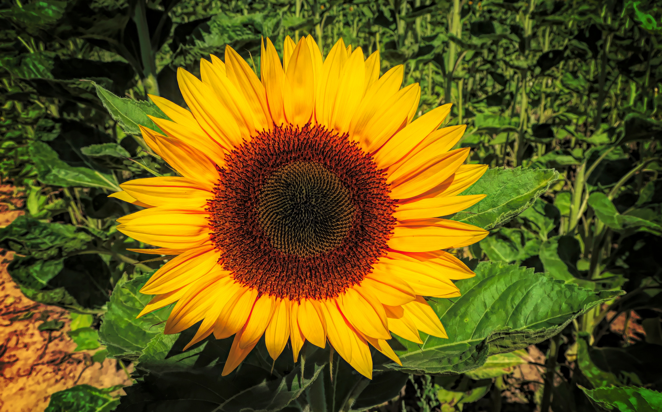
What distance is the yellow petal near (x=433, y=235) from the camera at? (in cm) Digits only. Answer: 24.4
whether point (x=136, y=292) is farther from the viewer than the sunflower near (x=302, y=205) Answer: yes
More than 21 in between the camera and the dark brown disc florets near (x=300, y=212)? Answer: no
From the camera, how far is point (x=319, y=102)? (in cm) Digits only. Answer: 25.1
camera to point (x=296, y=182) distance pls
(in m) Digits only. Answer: 0.262
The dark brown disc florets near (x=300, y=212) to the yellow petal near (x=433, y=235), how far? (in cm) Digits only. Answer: 7.4
